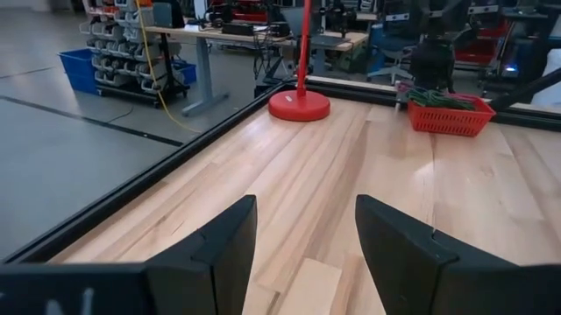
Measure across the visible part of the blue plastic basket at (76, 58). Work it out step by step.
True size ≈ 44.9 cm
Edge pixels: (74, 51), (81, 91)
Apparent size = √((81 − 74)² + (91 − 51)²) = 41 px
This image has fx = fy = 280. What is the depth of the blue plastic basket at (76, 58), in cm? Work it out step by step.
Depth = focal length × true size / apparent size = 280 × 44.9 / 41 = 306.6 cm
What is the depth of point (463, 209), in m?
0.386
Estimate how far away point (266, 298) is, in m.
0.271
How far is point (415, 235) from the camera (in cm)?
7.2
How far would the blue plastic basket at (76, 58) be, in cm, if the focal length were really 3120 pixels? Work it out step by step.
Depth = focal length × true size / apparent size = 3120 × 44.9 / 41 = 3416.8 cm
